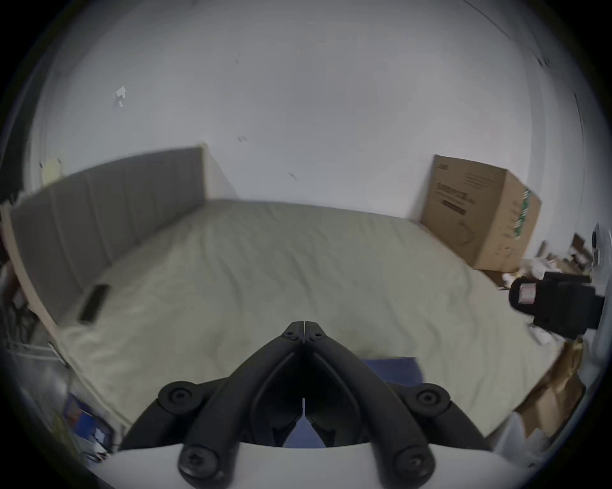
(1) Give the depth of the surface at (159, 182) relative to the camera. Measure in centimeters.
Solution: Around 60.7 centimeters
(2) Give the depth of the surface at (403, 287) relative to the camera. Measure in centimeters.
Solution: Around 46.9 centimeters
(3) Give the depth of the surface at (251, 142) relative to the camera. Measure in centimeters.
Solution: Around 95.8 centimeters
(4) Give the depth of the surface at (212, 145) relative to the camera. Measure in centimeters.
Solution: Around 95.4 centimeters
